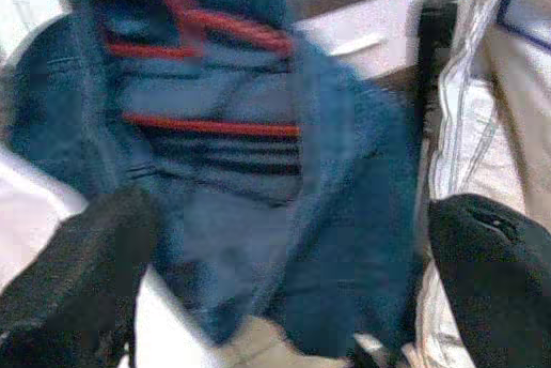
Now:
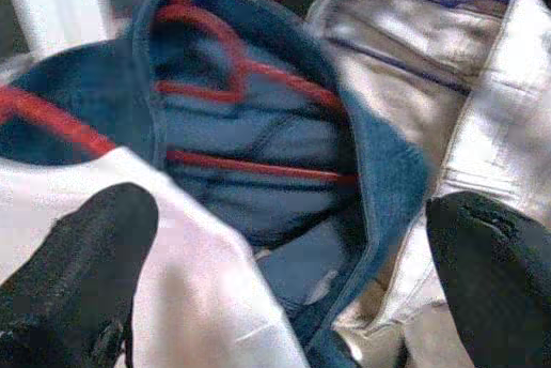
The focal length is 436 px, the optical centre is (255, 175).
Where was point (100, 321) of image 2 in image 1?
on the gripper
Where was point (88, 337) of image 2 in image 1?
on the gripper
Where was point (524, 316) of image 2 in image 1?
on the gripper
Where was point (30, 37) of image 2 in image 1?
out of view
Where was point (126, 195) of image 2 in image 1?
on the gripper
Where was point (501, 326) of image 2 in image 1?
on the gripper
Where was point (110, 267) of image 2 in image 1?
on the gripper
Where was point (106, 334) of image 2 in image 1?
on the gripper
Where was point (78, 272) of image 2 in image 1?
on the gripper
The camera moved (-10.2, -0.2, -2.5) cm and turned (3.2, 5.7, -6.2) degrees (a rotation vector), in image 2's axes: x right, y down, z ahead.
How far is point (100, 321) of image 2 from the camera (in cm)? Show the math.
Match in image 1: it moves with the camera, so can't triangulate
Depth by eye ≈ 7.3 cm
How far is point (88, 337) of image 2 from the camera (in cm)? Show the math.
Match in image 1: it moves with the camera, so can't triangulate
Depth by eye ≈ 6.9 cm
